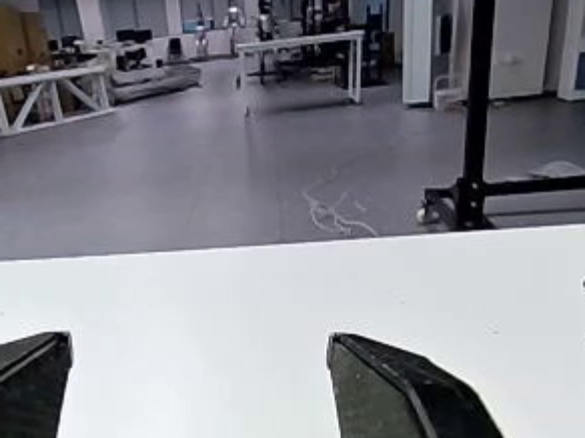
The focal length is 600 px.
**what depth is the surface at (413,283) at
A) 30.0 cm
B) 43.0 cm**
B

**Between the surface at (267,327) and the surface at (25,401), which is at greater depth?
A) the surface at (25,401)
B) the surface at (267,327)**
B

**In this picture, how far from the camera is the surface at (437,337)?
A) 8.9 cm
B) 17.8 cm
C) 4.4 cm
D) 35.7 cm**
D

**The surface at (491,287) is how far from the camera?
A) 41.7 cm
B) 22.6 cm
C) 6.6 cm
D) 12.2 cm**
A

**what's the real distance the surface at (437,337) to the surface at (491,287)
A) 13.0 cm
B) 7.9 cm
C) 4.8 cm**
B

**Camera distance of the surface at (187,331)?
A) 139.0 cm
B) 72.2 cm
C) 37.5 cm
D) 19.5 cm**
C

